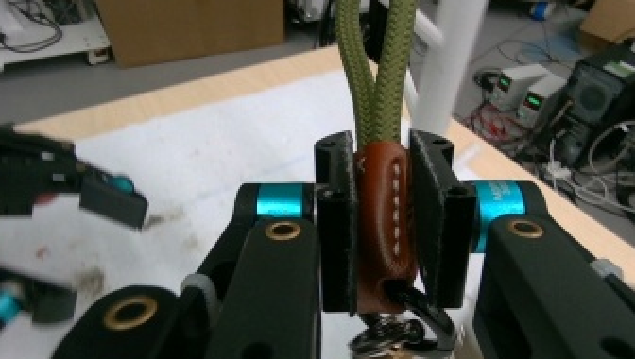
**Question:** Find the distance between point (545,57) and the camera.
(1) 1.228 m
(2) 2.087 m
(3) 0.723 m
**Answer:** (2) 2.087 m

**Question:** How far away does point (533,358) sit from the point where this was shot?
(1) 0.117 m
(2) 0.057 m
**Answer:** (2) 0.057 m

**Question:** Tell me the distance between the camera and point (501,104).
(1) 1.652 m
(2) 0.902 m
**Answer:** (1) 1.652 m

**Question:** Estimate how far from the lens point (167,21) is.
(1) 0.165 m
(2) 0.794 m
(3) 1.739 m
(4) 0.362 m
**Answer:** (3) 1.739 m

**Question:** Pick the farther one: point (178,271) or point (299,136).
(1) point (299,136)
(2) point (178,271)
**Answer:** (1) point (299,136)

**Question:** Say the depth of point (467,176).
(1) 0.397 m
(2) 0.142 m
(3) 0.237 m
(4) 0.664 m
**Answer:** (1) 0.397 m

**Question:** what's the real distance point (299,136) to point (533,358)
(1) 0.095 m
(2) 0.390 m
(3) 0.192 m
(4) 0.047 m
**Answer:** (2) 0.390 m

